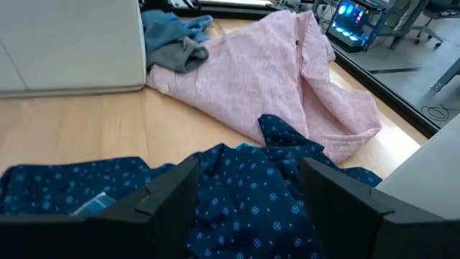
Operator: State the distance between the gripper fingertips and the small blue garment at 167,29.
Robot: 0.358 m
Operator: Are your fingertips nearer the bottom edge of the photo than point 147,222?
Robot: no
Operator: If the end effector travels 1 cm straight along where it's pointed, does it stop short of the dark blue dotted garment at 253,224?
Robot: yes
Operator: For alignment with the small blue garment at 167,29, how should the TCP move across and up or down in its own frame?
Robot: left 0.111 m, then up 0.076 m
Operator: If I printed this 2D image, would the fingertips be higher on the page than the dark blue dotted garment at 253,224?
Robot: yes
